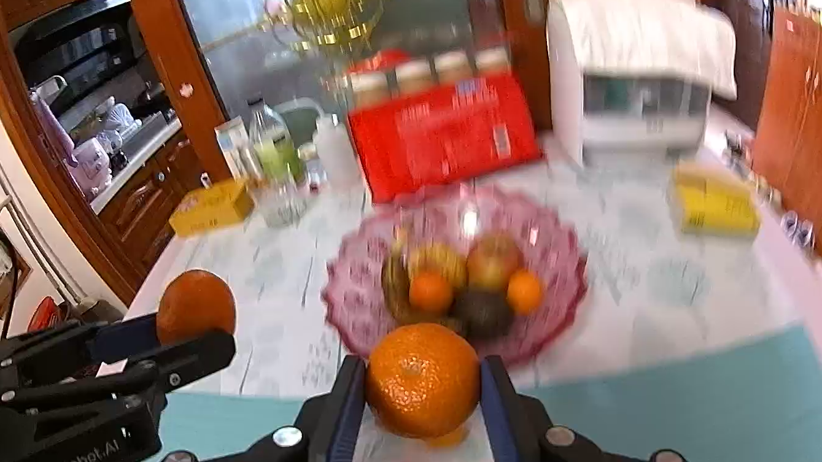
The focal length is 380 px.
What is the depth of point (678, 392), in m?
0.30
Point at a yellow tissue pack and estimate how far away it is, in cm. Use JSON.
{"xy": [221, 206], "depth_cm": 63.1}
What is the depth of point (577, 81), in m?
0.44
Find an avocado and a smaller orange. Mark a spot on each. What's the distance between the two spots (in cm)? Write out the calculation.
Avocado: pixel (487, 316), depth ~ 34.3 cm
Smaller orange: pixel (524, 294), depth ~ 35.4 cm
Difference in the image plane ~ 4.3 cm
Depth difference = 35.4 - 34.3 = 1.1 cm
Distance = sqrt(difference in the image plane**2 + depth difference**2) = sqrt(4.3**2 + 1.1**2) = 4.4 cm
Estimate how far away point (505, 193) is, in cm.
45.5
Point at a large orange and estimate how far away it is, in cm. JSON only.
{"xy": [422, 377], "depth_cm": 10.8}
